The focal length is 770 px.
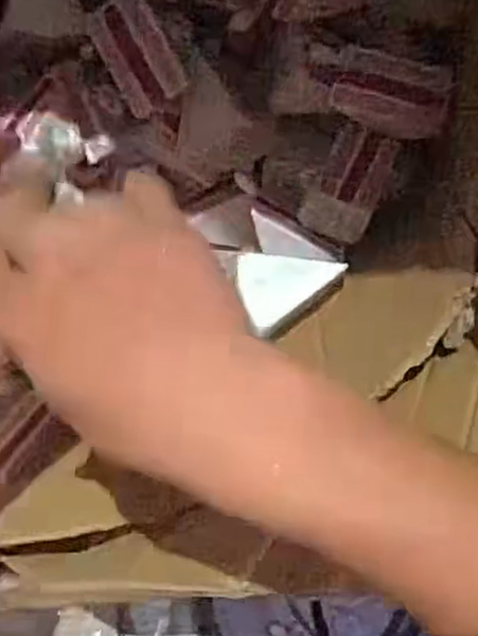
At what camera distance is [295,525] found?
26.9cm

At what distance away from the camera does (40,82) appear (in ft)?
1.933

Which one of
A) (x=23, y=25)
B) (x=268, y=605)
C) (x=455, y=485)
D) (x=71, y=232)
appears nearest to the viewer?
(x=455, y=485)

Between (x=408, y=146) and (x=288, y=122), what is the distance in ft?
0.319

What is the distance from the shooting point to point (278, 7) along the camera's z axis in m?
0.576

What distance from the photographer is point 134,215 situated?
32.4 centimetres

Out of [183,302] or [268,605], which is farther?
[268,605]

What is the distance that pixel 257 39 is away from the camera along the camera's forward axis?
58.8 centimetres

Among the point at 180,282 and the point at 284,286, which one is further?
the point at 284,286

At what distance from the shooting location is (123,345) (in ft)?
0.921

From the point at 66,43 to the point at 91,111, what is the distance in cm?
5.4

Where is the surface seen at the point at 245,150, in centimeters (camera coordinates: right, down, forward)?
(0.5, -13.5, 62.1)

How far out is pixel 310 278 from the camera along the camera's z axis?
0.594 metres

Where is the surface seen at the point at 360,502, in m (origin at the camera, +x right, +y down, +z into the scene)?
(0.043, 0.065, 0.269)

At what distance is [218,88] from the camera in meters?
0.606

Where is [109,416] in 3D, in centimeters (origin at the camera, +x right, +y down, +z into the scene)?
(-4.7, 3.6, 28.0)

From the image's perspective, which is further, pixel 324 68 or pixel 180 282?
pixel 324 68

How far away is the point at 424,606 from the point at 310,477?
0.191ft

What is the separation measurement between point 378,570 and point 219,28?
451 mm

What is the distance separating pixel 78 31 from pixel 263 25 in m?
0.139

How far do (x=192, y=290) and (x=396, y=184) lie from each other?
1.228 ft

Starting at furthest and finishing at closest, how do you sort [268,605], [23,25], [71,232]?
1. [268,605]
2. [23,25]
3. [71,232]

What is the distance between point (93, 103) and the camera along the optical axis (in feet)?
1.925
